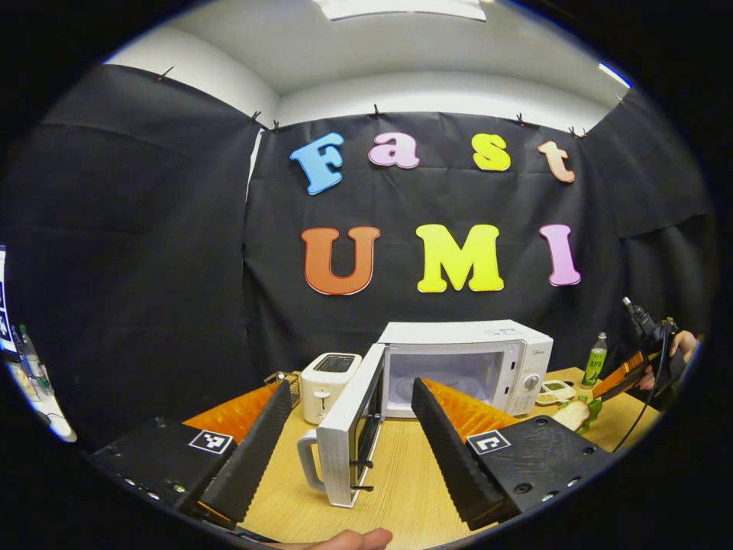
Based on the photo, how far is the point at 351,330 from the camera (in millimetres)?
878

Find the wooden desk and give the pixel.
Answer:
[400, 490]

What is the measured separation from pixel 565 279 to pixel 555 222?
273mm

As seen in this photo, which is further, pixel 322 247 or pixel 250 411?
pixel 322 247

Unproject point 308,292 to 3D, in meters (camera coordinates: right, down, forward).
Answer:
(-0.218, 0.077, 0.901)

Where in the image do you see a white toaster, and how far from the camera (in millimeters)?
(328, 386), 446 millimeters

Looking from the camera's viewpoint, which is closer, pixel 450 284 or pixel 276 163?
pixel 450 284

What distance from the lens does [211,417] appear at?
7.8 cm

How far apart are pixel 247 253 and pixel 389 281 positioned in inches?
22.40

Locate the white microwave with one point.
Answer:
(464,363)

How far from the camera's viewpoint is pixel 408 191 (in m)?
0.923

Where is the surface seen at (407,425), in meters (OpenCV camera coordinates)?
(0.096, 0.387, 0.451)

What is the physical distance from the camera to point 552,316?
756mm

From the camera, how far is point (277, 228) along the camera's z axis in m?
0.919

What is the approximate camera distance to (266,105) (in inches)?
51.81

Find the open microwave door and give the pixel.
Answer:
(350, 435)

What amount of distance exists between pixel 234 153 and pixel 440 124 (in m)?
0.952

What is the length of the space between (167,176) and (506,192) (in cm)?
130.8

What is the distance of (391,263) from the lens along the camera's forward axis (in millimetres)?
900

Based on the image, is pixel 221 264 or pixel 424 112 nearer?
pixel 221 264

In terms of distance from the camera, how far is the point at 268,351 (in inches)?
34.95
